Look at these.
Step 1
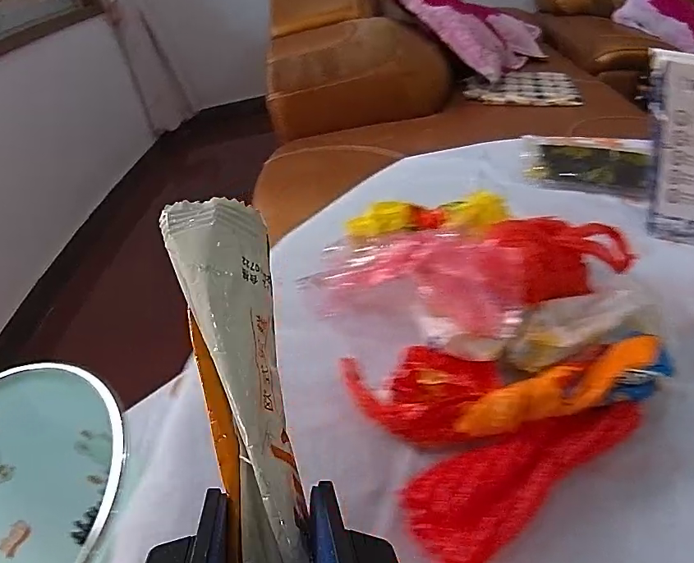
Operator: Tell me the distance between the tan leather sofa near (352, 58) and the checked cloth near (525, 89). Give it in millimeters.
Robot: 498
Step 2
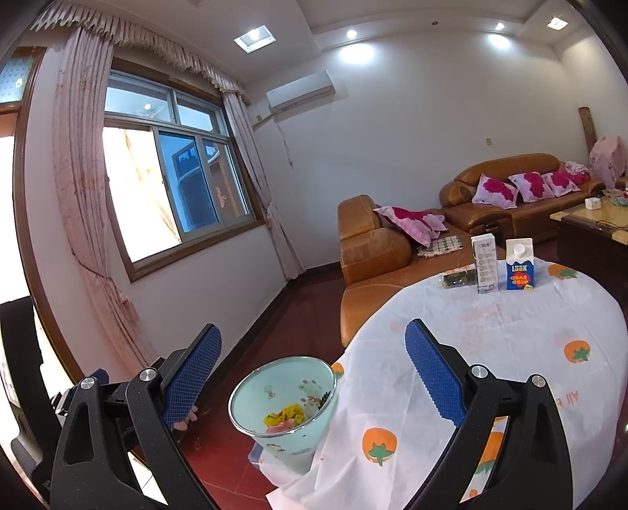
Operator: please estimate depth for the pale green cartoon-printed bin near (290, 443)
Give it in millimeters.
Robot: 316
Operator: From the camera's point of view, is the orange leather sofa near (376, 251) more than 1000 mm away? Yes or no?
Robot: Yes.
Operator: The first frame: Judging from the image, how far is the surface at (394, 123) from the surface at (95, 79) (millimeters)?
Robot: 1502
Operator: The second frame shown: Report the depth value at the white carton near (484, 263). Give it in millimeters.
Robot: 440
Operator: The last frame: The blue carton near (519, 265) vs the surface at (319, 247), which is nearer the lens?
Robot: blue carton near (519, 265)
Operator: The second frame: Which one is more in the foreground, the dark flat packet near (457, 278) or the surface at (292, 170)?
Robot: dark flat packet near (457, 278)
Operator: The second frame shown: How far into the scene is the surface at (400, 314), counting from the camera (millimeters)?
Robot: 517
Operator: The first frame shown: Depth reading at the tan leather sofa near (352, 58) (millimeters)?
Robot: 1146
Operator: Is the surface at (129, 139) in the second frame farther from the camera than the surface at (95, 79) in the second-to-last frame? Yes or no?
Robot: No.
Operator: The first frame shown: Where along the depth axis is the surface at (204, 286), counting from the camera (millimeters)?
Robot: 121
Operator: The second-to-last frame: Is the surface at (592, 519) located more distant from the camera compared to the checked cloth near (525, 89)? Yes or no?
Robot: No.
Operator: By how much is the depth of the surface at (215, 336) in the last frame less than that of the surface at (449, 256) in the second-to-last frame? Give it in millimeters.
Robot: 102
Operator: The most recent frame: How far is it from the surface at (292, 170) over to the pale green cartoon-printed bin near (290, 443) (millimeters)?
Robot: 2873
